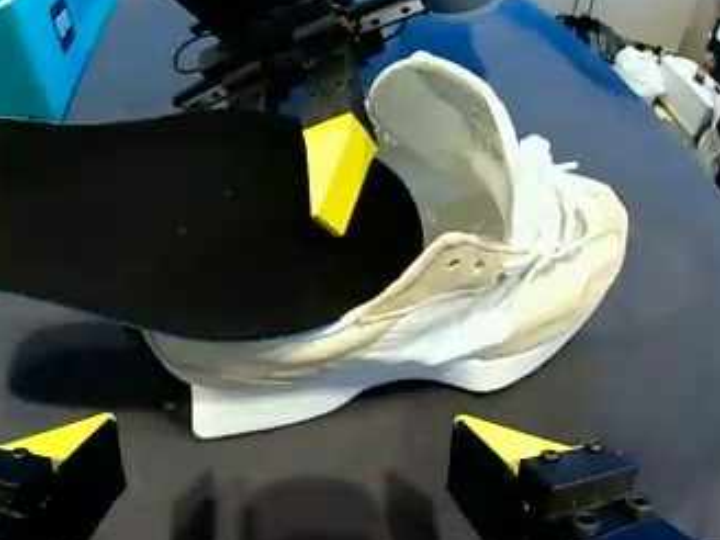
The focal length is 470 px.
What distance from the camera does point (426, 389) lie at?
9.64 inches

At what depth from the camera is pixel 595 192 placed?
25.0 centimetres

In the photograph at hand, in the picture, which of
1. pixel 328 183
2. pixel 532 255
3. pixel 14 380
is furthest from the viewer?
pixel 14 380

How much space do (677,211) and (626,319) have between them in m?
0.153

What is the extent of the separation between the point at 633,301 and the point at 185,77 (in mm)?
442

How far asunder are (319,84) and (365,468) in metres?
0.179

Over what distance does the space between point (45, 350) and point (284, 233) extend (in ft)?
0.622

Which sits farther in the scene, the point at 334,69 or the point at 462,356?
the point at 462,356

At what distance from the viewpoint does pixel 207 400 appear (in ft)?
0.663

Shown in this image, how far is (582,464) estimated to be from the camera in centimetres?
7.0

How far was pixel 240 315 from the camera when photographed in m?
0.151

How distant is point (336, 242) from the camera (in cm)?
17.3

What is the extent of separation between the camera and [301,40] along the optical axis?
186 millimetres

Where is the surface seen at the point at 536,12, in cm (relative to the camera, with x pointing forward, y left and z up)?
(58.0, -27.8, 37.3)

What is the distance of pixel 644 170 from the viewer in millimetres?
377

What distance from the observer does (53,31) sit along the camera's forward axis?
1.105 ft

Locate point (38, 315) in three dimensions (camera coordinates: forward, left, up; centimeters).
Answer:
(24.7, 20.5, -3.2)

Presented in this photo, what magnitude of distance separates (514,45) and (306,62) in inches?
16.51

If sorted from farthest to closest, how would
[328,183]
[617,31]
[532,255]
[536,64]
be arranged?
[617,31], [536,64], [532,255], [328,183]

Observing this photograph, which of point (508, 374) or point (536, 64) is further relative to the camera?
point (536, 64)

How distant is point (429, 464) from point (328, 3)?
0.227m

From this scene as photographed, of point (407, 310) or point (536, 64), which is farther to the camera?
point (536, 64)

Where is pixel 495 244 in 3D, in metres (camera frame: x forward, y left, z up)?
(0.171, -0.051, 0.009)
